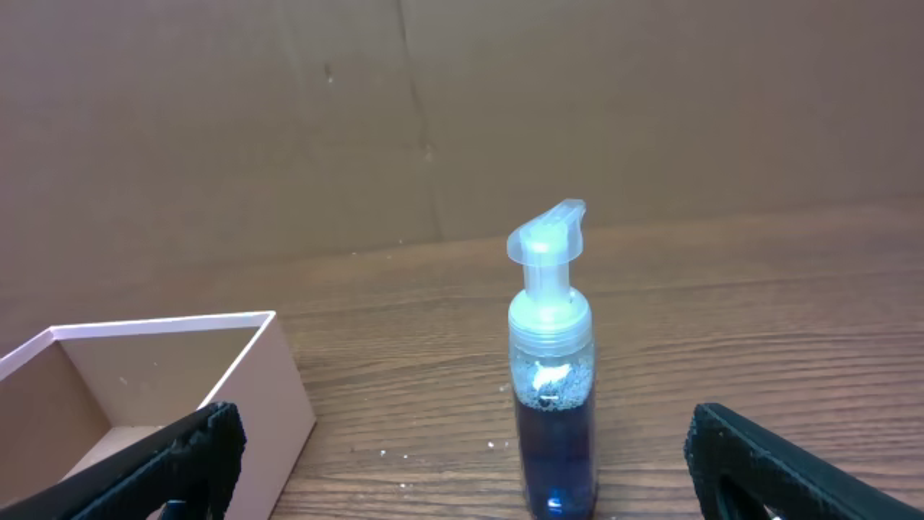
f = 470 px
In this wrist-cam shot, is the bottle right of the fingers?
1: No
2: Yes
2
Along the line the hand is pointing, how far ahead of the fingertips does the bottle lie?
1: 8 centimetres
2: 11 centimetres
2
